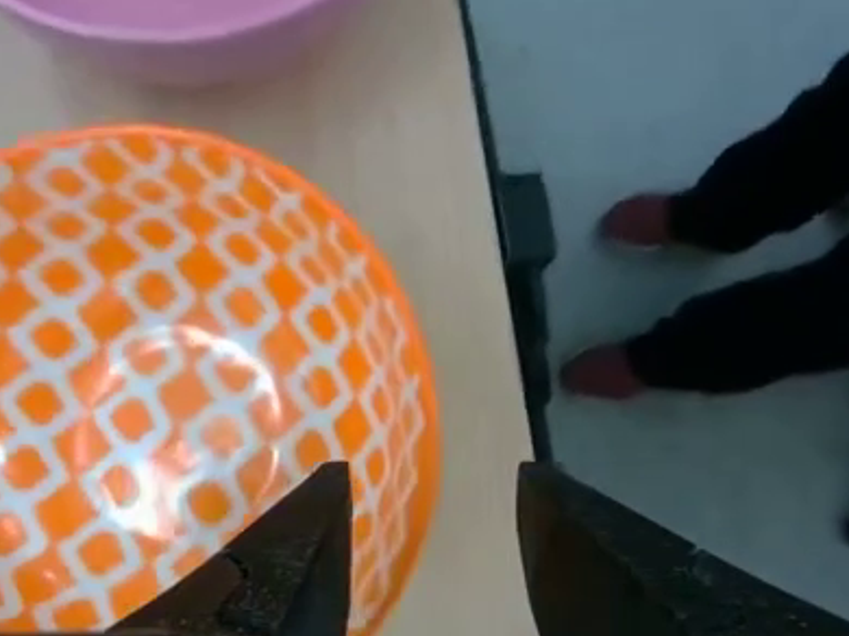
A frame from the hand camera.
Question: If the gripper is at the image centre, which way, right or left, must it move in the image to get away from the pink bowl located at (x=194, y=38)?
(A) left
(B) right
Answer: (B)

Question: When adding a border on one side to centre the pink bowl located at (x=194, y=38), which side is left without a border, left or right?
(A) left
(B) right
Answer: (B)

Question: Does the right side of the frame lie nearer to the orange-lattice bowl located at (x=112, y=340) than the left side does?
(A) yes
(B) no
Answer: (B)

